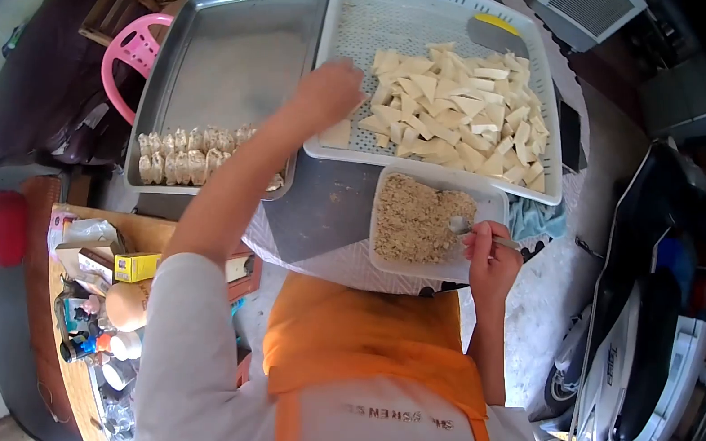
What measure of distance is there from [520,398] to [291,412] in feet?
5.123

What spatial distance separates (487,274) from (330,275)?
0.795 ft

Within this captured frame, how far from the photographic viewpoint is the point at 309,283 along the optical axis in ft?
1.518

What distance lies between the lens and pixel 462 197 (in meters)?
0.418

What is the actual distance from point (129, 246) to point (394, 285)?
59.1 cm

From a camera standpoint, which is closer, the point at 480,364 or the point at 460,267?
the point at 480,364

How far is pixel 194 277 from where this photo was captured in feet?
0.735

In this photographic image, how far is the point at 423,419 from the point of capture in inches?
7.78

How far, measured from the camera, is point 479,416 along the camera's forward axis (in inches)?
8.14

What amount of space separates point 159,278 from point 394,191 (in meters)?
0.318

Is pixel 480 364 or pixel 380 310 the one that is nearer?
pixel 480 364

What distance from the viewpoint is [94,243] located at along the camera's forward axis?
418 millimetres

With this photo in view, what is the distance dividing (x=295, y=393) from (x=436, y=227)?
325mm

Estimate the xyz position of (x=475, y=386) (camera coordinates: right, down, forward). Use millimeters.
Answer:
(144, 181, 248)

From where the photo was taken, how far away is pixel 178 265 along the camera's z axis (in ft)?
0.726

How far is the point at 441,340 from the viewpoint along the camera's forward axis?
0.422m

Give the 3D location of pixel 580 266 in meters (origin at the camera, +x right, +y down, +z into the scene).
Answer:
(1.231, 0.190, 1.090)

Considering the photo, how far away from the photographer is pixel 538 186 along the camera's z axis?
44.0 centimetres

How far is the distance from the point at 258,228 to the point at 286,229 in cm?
4.6

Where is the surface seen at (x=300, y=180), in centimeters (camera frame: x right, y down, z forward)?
(-8.4, -6.5, 43.8)
